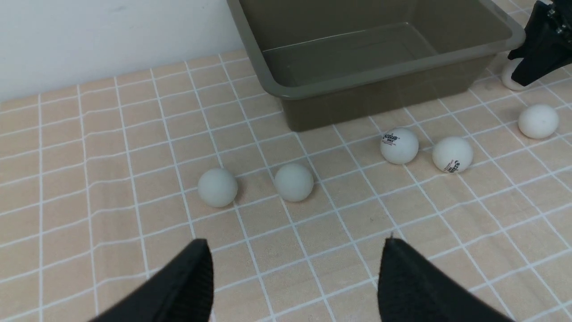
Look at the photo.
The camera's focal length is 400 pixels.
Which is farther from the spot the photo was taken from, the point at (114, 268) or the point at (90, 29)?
The point at (90, 29)

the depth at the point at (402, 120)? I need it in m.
0.487 metres

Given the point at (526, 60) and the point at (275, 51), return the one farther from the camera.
The point at (275, 51)

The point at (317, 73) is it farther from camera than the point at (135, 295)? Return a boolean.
True

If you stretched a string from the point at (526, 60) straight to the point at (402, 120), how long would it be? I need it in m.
0.153 metres

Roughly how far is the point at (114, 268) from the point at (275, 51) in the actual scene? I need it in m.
0.346 metres

